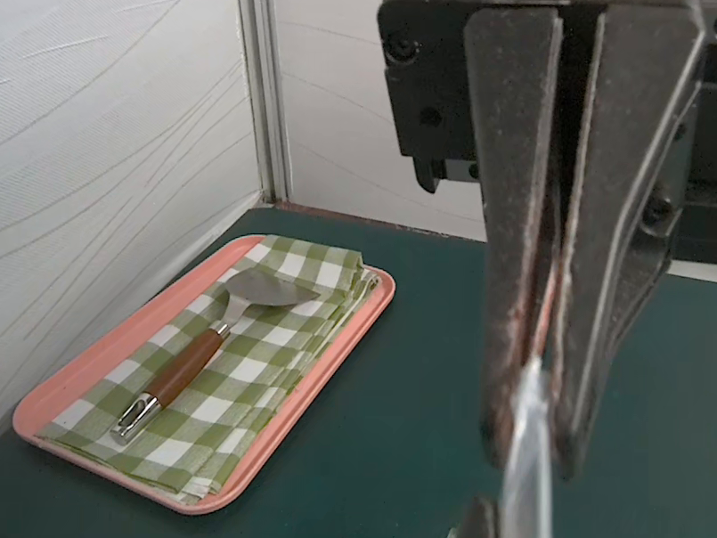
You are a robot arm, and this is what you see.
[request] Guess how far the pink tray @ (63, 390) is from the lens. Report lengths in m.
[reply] Roughly 0.608 m
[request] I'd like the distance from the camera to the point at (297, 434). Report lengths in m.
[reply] Roughly 0.560 m
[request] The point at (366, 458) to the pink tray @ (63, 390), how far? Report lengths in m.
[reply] Roughly 0.272 m
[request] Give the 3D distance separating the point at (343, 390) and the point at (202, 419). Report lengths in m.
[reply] Roughly 0.118 m
